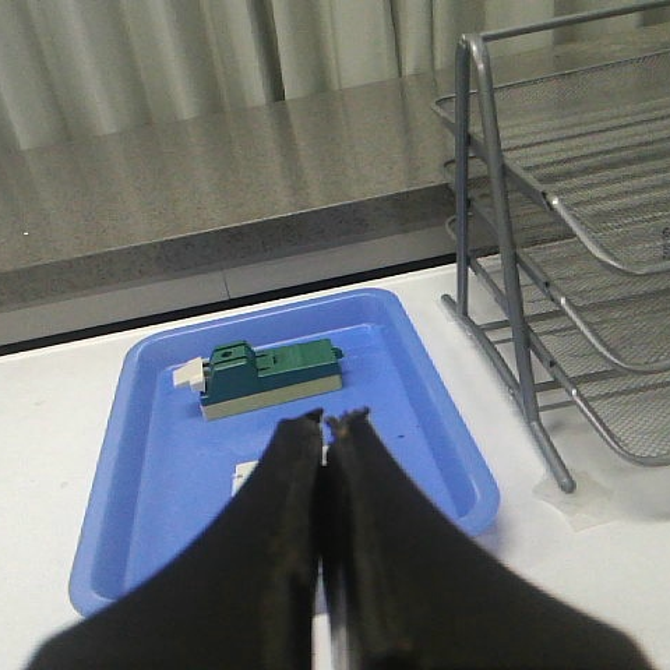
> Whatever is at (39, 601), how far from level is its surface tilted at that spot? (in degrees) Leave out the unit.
0
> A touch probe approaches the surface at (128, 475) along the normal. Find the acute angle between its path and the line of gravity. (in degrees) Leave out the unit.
64
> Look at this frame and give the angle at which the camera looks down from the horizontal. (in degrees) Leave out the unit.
31
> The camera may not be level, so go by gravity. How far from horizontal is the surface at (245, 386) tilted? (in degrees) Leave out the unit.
86
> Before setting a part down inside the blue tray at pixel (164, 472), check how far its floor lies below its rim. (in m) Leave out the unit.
0.028
